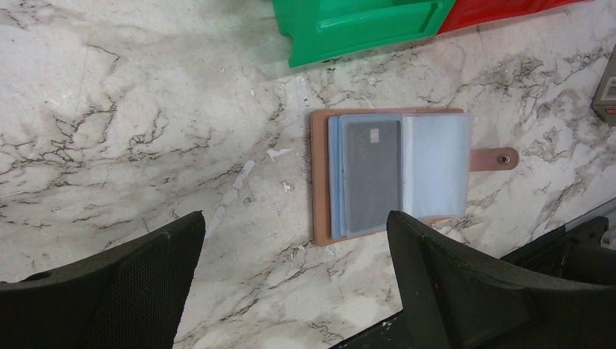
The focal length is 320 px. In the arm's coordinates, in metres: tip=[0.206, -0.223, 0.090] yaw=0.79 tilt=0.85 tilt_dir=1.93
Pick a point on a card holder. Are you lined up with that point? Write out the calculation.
Card holder: pixel (436, 167)
Spot straight below the gripper: (249, 191)
Gap right in the picture ~ 0.159 m
Gap up in the picture ~ 0.013 m
Picture right, in the arm's axes = (cos(yaw), sin(yaw)) = (cos(0.79), sin(0.79)) = (0.704, 0.710)
Picture up, in the arm's axes = (-sin(yaw), cos(yaw)) = (-0.710, 0.704)
Move = gap right * picture right + gap up * picture up = 0.159 * (0.704, 0.710) + 0.013 * (-0.710, 0.704) = (0.103, 0.122) m
Target = tip + move = (0.206, -0.223) + (0.103, 0.122) = (0.309, -0.101) m
Distance to move = sqrt(0.103**2 + 0.122**2) = 0.160 m
Lined up (within 0.02 m)? 0.160 >= 0.02, so no
